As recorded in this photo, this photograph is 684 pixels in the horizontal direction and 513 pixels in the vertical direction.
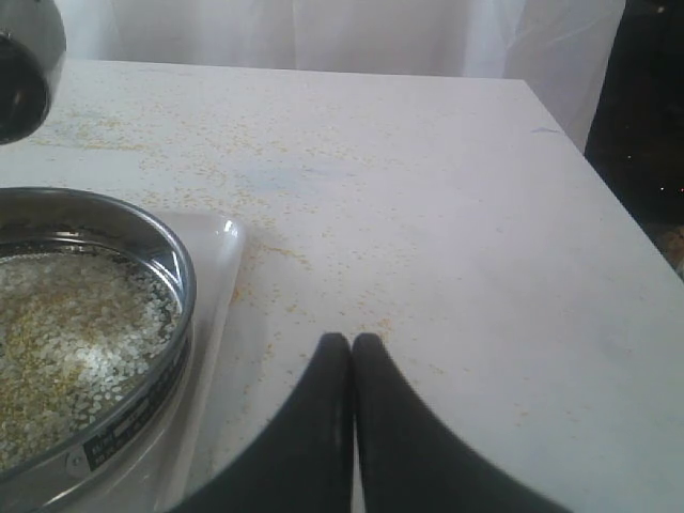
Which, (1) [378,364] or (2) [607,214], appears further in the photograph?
(2) [607,214]

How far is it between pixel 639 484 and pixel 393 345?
0.142m

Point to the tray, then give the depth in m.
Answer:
(219, 290), 0.352 m

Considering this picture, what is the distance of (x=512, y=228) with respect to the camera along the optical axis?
428mm

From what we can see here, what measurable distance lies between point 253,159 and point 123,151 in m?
0.125

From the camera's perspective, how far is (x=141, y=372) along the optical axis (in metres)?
0.289

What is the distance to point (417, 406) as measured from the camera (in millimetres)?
85

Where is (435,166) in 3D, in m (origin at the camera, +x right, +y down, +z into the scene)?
(0.090, -0.066, 0.504)

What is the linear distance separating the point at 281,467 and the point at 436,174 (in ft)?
1.449

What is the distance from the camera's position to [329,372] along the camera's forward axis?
0.318 ft

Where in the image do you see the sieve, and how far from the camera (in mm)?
(176, 268), 312 mm

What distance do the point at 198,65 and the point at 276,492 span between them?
723 mm

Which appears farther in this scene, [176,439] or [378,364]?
[176,439]

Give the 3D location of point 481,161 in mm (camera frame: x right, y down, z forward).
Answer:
(136, -71, 513)

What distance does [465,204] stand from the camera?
45.2 centimetres

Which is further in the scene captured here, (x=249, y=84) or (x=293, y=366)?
(x=249, y=84)

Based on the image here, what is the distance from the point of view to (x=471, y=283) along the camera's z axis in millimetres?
372

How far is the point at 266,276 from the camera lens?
37.0 cm

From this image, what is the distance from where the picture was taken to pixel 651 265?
39.5 cm
